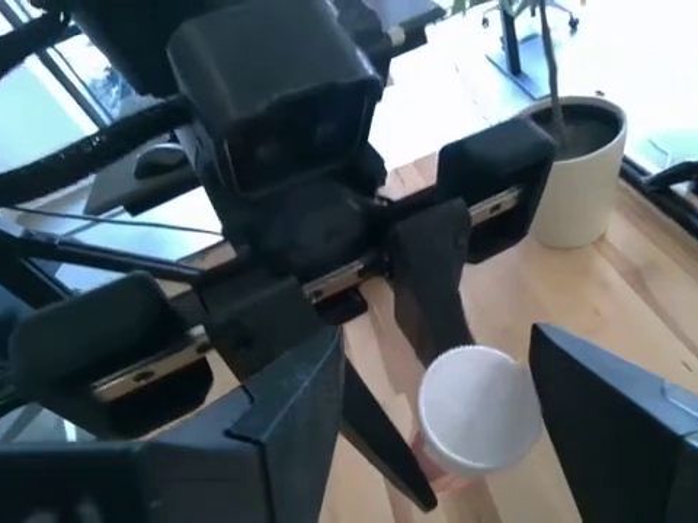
Based on this photo, what's the distance between the point at column 227, row 281 and the point at column 83, row 71 in centimetres? Number only.
398.3
What depth does the camera see the point at column 438, row 250 at in centimetres? Number only.
15.8
So how far away from us is the point at column 375, row 227 in this picture in centimetres? Number only.
17.0
Compute the depth of the point at column 83, row 71 in camera coordinates. I need it in centimetres. Number only.
346.0
Looking at this photo, what's the depth of the point at column 281, row 193 in centimetres? Number only.
16.2
